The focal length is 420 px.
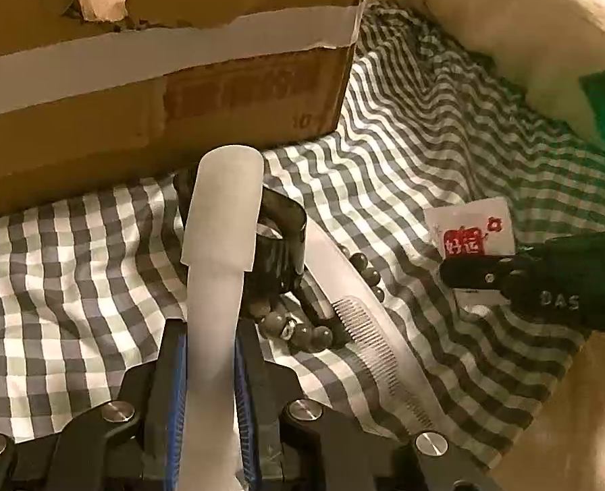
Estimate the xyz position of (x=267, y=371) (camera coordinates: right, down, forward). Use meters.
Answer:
(-0.008, 0.030, 0.097)

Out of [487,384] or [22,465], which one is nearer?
[22,465]

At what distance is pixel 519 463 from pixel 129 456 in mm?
195

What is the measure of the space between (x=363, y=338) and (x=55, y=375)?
15.2 cm

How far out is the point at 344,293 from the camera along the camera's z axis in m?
0.222

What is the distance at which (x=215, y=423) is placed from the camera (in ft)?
0.372

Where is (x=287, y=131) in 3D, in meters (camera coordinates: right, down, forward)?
(-0.009, -0.080, 0.283)

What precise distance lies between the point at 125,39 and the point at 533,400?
282 mm

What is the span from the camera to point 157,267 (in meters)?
0.207

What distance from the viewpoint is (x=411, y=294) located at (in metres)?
0.241

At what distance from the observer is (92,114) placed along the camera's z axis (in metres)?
0.177

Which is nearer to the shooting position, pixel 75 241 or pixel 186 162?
pixel 75 241

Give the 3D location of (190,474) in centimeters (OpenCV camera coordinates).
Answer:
(-3.0, 7.0, 10.9)

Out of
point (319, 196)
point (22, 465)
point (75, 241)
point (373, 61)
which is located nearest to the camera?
point (22, 465)

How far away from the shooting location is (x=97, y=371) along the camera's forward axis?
0.538 ft

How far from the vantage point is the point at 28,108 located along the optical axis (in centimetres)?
15.2

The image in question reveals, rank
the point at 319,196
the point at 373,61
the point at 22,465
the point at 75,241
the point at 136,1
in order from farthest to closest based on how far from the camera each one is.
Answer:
the point at 373,61
the point at 319,196
the point at 75,241
the point at 136,1
the point at 22,465

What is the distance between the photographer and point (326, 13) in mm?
214

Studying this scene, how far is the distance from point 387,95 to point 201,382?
359 mm

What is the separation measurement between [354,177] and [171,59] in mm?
156

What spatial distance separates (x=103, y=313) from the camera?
0.588ft

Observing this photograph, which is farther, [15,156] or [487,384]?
[487,384]

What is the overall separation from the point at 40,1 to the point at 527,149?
1.261ft
